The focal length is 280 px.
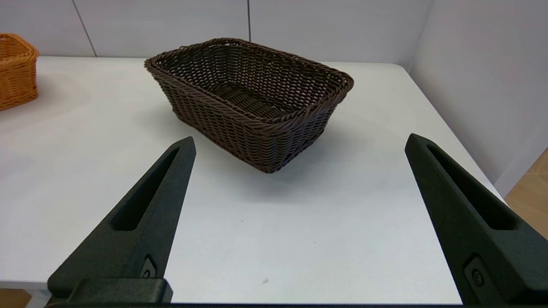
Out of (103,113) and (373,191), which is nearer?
(373,191)

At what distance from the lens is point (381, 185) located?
348mm

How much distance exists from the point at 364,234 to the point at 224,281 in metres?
0.15

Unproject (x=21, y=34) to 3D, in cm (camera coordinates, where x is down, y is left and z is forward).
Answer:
(-30.5, 63.7, 69.5)

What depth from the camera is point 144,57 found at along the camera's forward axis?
718 millimetres

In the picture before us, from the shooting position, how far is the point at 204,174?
0.37m

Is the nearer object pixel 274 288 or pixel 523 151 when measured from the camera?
pixel 274 288

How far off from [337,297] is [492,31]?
463 mm

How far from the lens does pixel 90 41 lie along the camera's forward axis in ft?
2.29

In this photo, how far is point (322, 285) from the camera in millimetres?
247

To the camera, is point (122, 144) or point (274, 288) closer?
point (274, 288)

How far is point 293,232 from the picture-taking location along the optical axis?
293mm

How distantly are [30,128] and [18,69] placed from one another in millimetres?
117

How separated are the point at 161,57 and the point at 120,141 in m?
0.15

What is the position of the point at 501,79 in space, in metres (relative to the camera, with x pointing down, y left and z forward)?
(-0.112, -0.335, 0.405)

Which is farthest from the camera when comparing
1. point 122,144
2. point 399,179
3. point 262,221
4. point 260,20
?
point 260,20

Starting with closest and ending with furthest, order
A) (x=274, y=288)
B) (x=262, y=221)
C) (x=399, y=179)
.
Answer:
(x=274, y=288) → (x=262, y=221) → (x=399, y=179)

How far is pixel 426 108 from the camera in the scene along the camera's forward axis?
0.51 metres

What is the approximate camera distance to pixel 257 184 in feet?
1.16

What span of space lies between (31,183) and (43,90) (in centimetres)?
33.5

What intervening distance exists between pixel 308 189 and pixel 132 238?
0.29 meters

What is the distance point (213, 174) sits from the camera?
367 mm

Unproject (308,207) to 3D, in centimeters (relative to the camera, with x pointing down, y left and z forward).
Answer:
(6.0, -3.9, 32.1)
